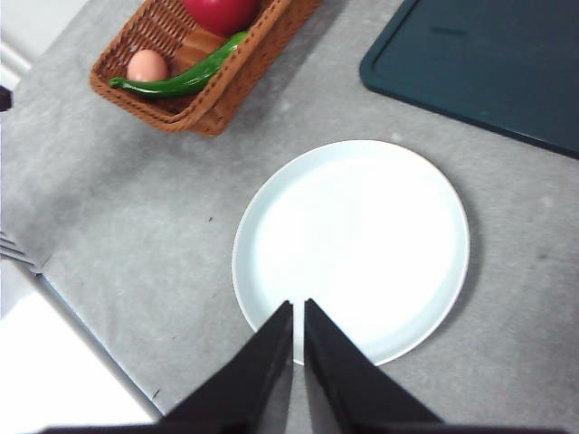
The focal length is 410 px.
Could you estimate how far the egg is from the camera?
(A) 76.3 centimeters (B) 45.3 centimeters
(B) 45.3 centimeters
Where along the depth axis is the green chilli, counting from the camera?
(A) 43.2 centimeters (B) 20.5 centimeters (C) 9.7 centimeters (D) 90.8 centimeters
(A) 43.2 centimeters
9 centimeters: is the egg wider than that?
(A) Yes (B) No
(B) No
